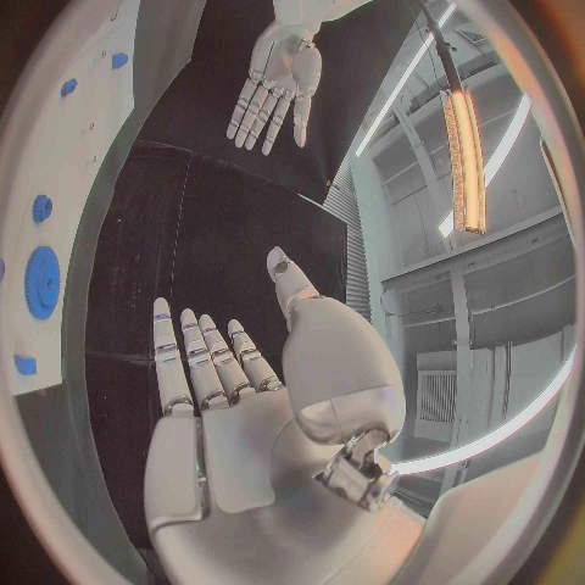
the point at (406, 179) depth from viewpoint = 1.923 m
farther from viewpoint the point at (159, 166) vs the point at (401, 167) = the point at (401, 167)
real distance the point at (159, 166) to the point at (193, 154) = 0.173 m
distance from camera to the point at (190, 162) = 0.610 m
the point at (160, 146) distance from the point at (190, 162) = 0.179 m
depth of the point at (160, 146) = 0.521 m
